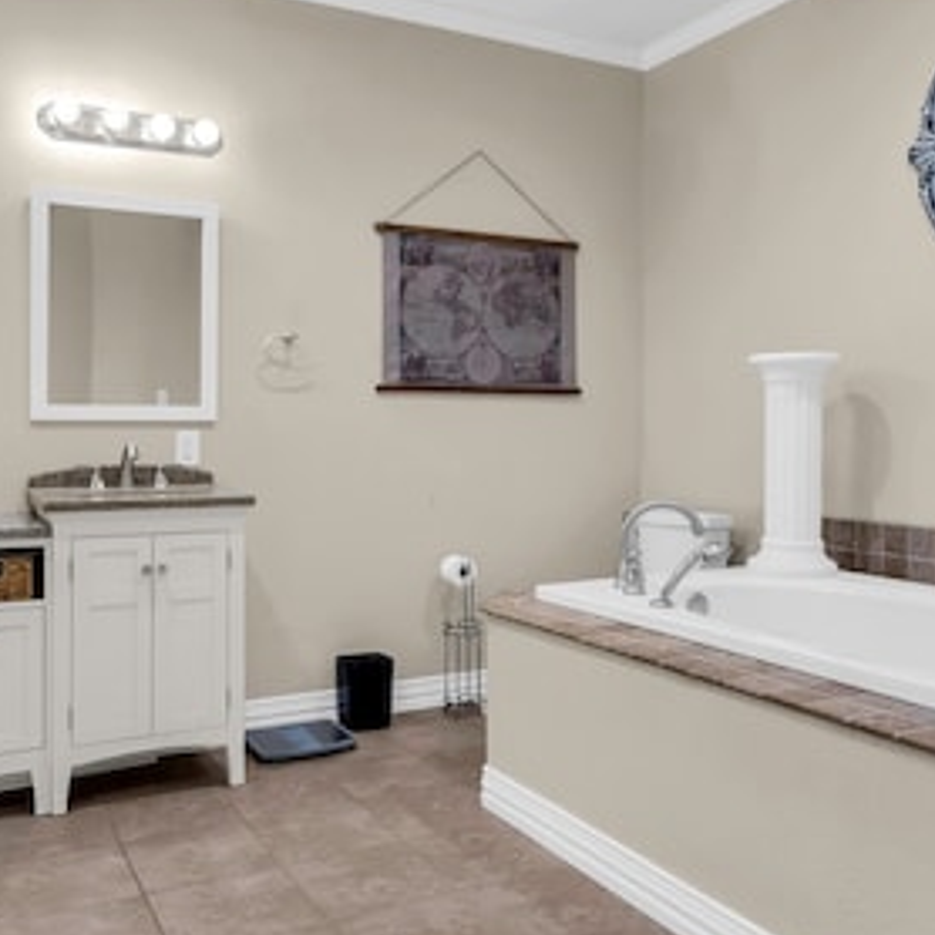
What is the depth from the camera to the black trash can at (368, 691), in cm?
376.0
